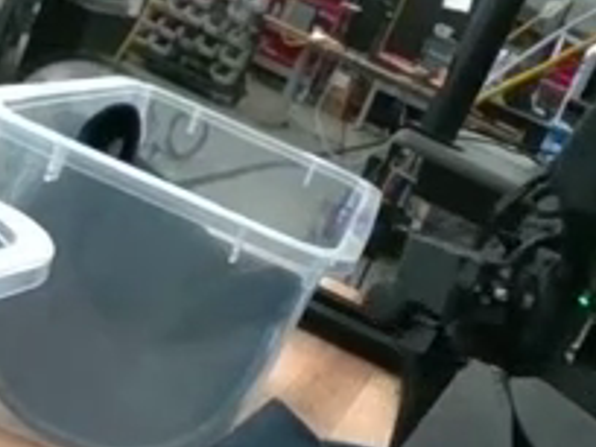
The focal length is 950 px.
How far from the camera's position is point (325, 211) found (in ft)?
2.25

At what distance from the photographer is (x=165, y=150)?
698 mm

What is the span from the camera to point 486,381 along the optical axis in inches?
4.00

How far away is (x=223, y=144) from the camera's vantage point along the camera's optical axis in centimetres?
69.4

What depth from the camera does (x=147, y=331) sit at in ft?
1.55

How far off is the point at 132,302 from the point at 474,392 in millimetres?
385

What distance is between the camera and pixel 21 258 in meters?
0.31

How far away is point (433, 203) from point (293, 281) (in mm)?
556

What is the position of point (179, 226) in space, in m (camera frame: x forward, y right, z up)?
(0.454, -0.053, -0.002)

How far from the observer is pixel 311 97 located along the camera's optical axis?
406.1 cm

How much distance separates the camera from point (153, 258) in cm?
46.1

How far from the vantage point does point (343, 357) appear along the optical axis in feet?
2.46

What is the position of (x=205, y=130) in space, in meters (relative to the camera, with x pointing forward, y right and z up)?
(0.695, -0.063, 0.066)

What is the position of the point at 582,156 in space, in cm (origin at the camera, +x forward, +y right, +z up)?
(44.4, 13.8, 3.3)
